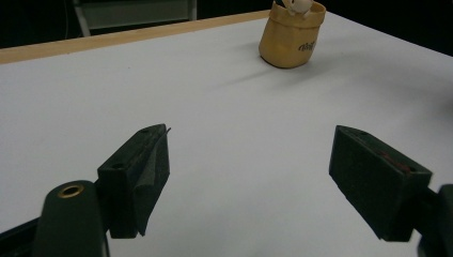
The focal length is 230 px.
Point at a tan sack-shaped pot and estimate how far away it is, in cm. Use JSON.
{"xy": [290, 34], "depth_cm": 31.0}
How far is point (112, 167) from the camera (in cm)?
6.6
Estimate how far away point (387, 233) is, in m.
0.071
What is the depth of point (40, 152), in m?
0.193
